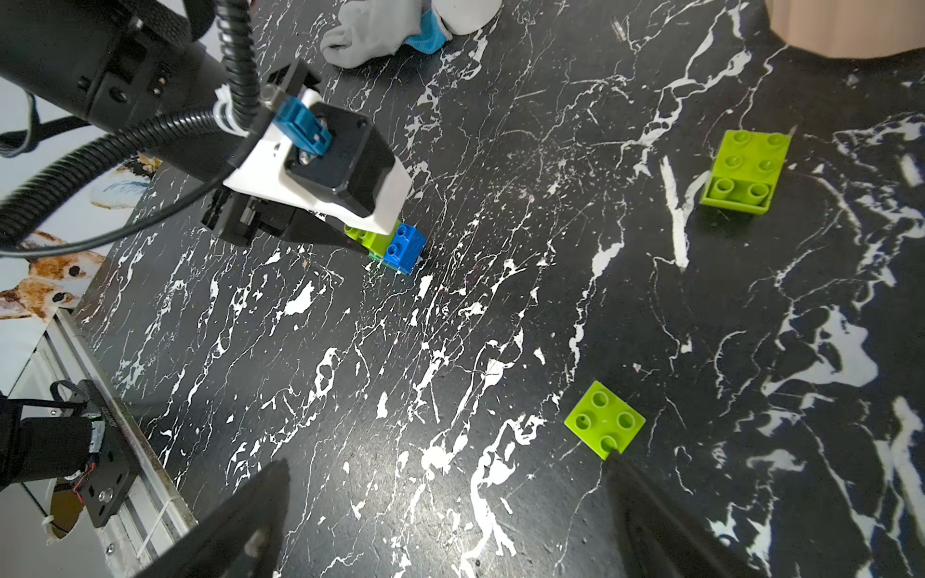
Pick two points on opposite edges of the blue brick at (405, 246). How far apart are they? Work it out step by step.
Real size ≈ 3.3 cm
Edges: (395, 267), (415, 228)
Size in the image = √((415 - 395)² + (267 - 228)²) = 44 px
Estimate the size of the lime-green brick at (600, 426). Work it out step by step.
Real size ≈ 3.2 cm
Edges: (587, 444), (622, 400)
Size in the image = √((622 - 587)² + (444 - 400)²) = 56 px
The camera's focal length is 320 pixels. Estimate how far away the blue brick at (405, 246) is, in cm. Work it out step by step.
Distance = focal length · real size / size in the image = 320 · 3.3 / 44 = 24.0 cm
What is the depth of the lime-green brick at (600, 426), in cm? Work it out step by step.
Distance = focal length · real size / size in the image = 320 · 3.2 / 56 = 18.3 cm
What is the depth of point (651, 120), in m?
0.25
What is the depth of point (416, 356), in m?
0.27
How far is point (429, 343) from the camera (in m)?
0.27
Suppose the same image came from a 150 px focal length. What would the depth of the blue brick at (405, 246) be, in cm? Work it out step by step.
Distance = focal length · real size / size in the image = 150 · 3.3 / 44 = 11.2 cm
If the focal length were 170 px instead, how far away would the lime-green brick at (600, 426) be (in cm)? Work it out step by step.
Distance = focal length · real size / size in the image = 170 · 3.2 / 56 = 9.7 cm
